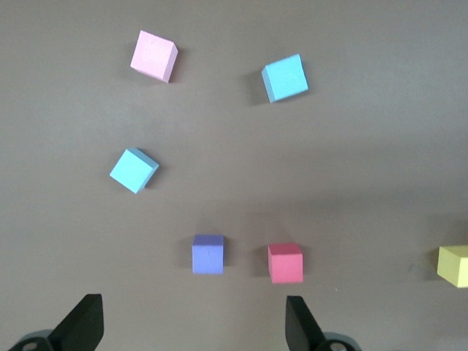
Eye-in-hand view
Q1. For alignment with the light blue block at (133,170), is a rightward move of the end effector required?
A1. No

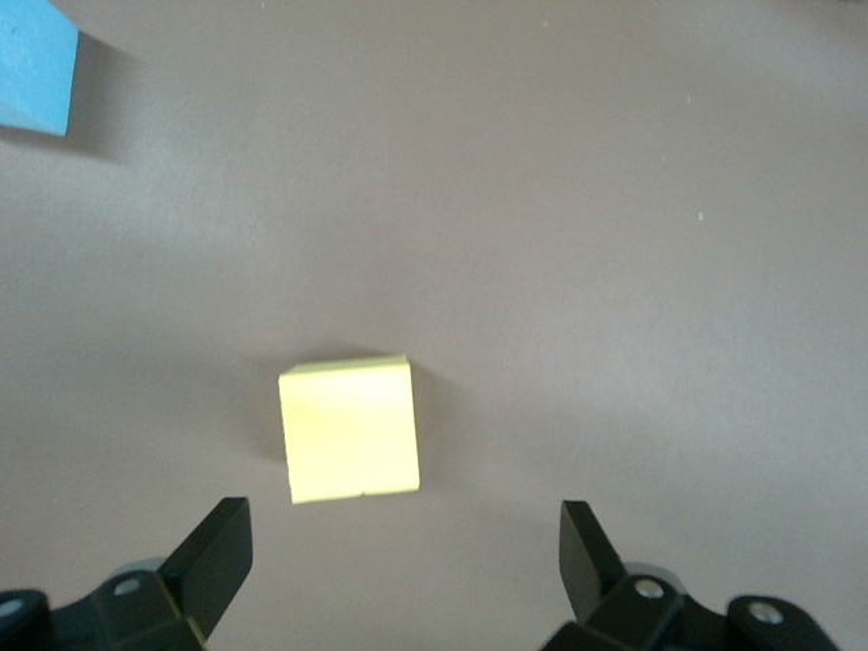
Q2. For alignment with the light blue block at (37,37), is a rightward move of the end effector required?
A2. No

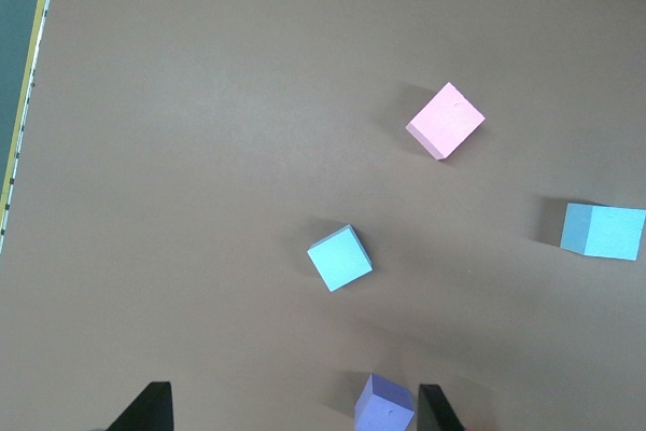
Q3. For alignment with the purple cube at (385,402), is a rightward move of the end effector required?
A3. Yes

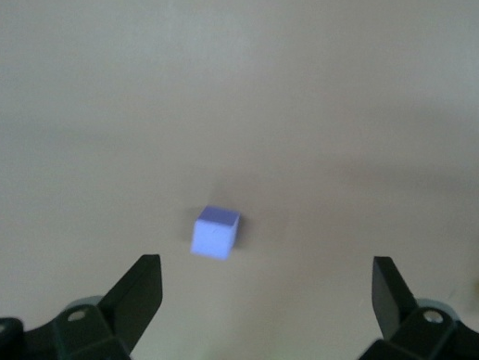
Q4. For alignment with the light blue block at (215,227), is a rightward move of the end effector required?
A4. No

